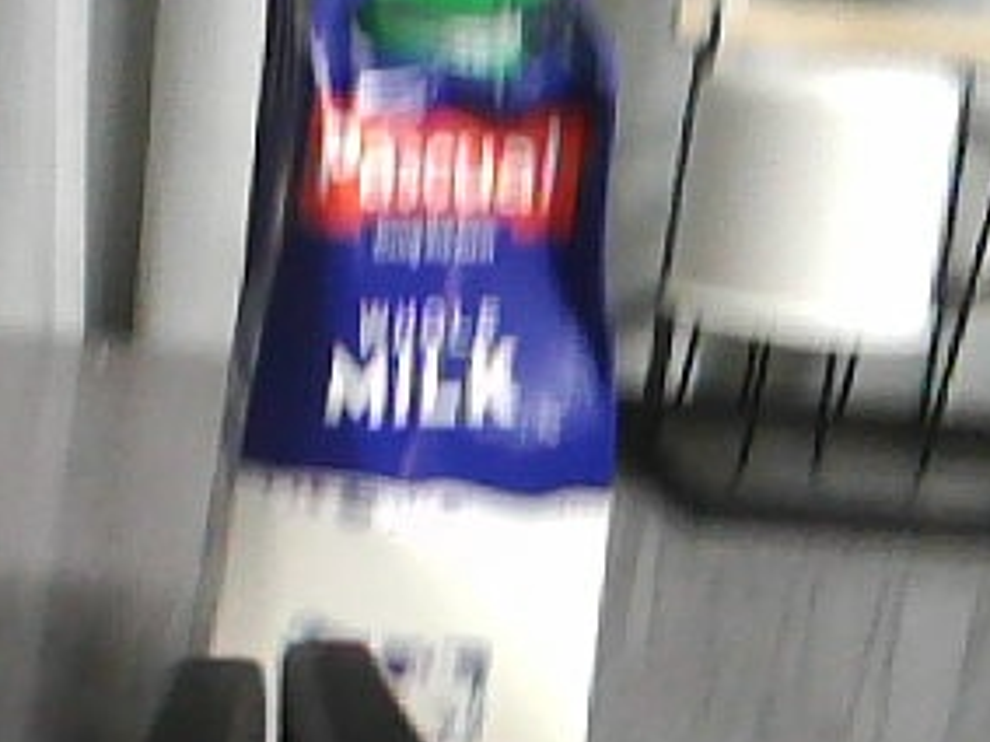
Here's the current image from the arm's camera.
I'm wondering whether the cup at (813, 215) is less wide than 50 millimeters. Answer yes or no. No
